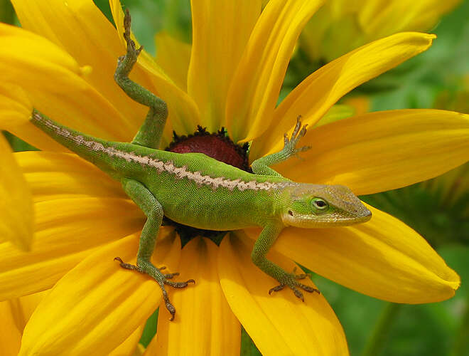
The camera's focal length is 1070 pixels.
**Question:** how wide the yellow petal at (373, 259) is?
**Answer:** 0.014 metres

